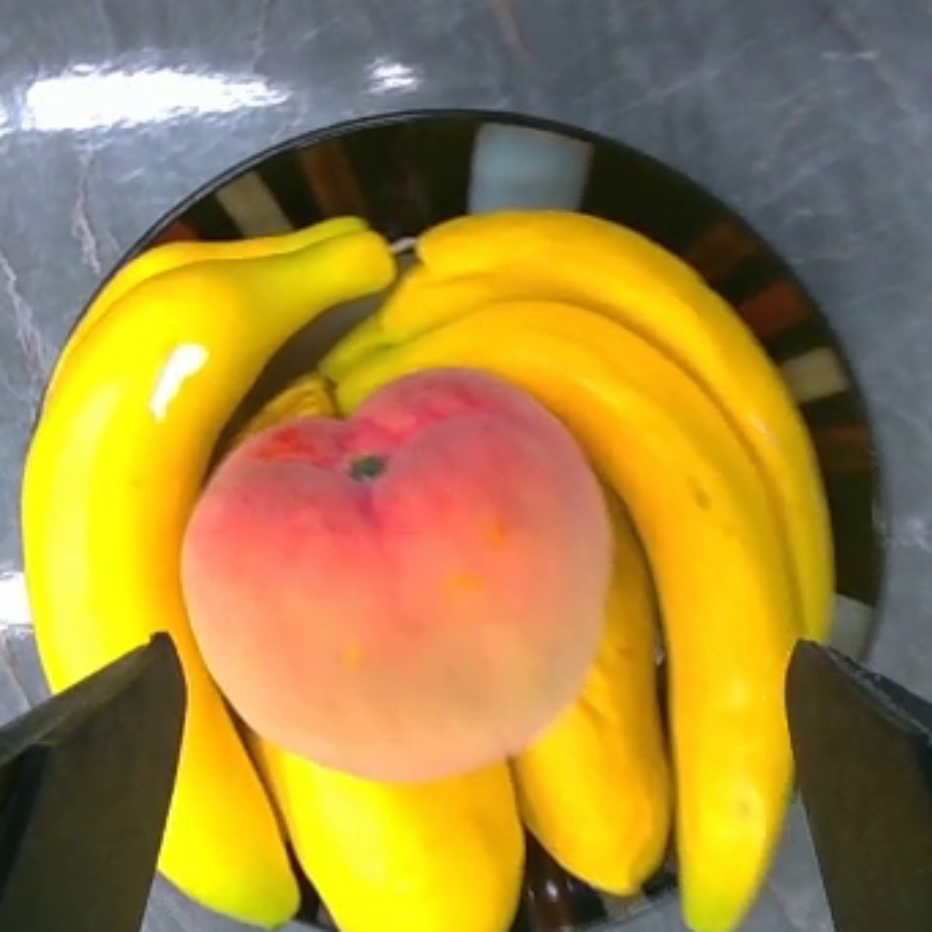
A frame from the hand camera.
Q1. If the yellow fruit at (x=156, y=377) got shoved toward the peach, would it move to the right from the camera's view?
A1. yes

Q2. Which side should I shove the yellow fruit at (x=156, y=377) from, right or left, so it slides out of the frame across the closer side edge?
A2. right

Q3. Pulling a blind down over this picture from the top, which disappears first: the yellow fruit at (x=156, y=377) or the peach?
A3. the yellow fruit

